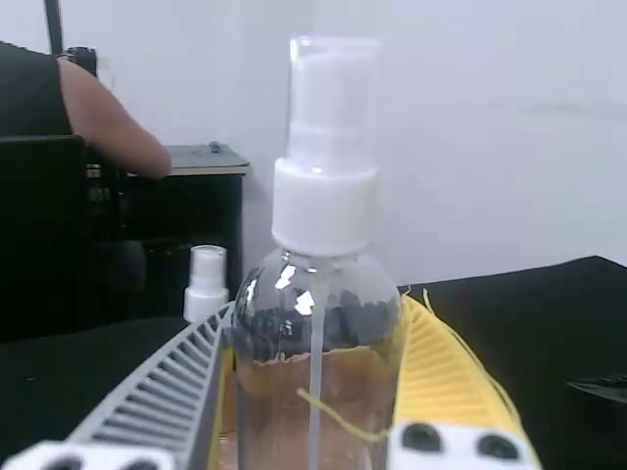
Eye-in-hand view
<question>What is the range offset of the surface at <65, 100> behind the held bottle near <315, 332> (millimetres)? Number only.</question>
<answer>560</answer>
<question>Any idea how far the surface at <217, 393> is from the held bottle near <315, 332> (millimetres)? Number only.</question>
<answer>26</answer>
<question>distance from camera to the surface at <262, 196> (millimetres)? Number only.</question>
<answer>1669</answer>
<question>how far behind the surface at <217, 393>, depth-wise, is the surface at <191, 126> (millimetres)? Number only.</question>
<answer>1592</answer>
